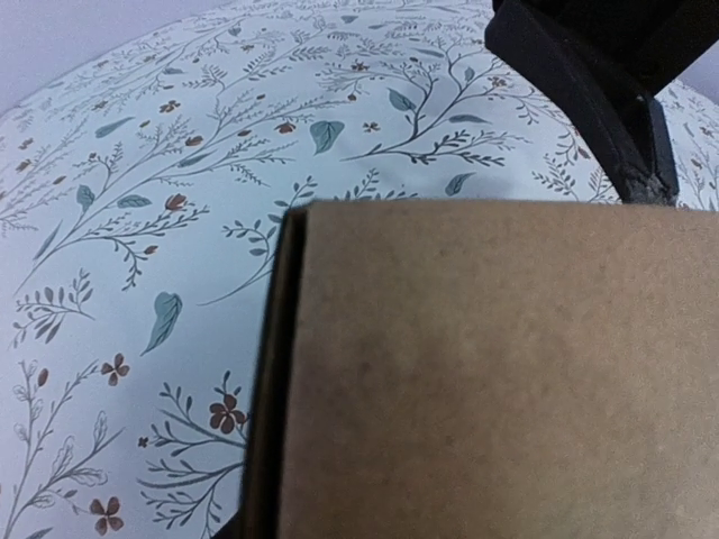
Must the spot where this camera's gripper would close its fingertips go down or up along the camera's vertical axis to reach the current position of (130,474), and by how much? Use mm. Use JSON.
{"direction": "down", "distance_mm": 18}

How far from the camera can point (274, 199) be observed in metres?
0.174

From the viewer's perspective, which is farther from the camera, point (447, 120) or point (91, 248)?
point (447, 120)

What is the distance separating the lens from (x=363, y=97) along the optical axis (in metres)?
0.232

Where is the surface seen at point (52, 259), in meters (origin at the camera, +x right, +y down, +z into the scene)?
(-0.154, -0.002, 0.152)

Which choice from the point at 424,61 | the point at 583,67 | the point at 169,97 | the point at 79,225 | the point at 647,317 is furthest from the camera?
the point at 424,61

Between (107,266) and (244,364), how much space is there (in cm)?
8.6

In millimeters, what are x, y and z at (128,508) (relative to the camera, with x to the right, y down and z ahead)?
(-74, 79, 91)

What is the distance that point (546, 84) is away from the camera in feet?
0.268

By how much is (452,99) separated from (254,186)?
145 mm

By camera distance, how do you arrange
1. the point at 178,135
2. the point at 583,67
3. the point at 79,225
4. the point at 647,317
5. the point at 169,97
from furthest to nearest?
the point at 169,97, the point at 178,135, the point at 79,225, the point at 583,67, the point at 647,317

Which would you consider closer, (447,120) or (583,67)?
(583,67)

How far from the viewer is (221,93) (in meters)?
0.241

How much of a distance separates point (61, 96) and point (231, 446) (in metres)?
0.372

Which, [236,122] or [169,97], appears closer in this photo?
[236,122]

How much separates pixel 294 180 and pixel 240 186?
2.7cm

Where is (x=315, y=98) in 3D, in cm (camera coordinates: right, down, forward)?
(-2.7, -10.7, 23.2)

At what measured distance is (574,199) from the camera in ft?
0.581

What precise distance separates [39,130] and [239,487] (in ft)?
1.065

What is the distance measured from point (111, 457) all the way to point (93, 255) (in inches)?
3.82

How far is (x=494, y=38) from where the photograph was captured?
98 mm

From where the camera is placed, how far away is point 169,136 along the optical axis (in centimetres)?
21.1

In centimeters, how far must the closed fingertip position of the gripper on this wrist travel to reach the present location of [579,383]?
7.2

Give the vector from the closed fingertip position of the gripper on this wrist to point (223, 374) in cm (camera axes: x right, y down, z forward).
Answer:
(-4.6, -1.4, 3.0)

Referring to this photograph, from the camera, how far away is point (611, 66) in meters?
0.093

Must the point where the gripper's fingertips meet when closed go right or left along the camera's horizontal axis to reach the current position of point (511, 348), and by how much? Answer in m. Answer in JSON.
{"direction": "right", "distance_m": 0.017}

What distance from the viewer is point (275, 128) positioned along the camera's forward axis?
0.210 meters
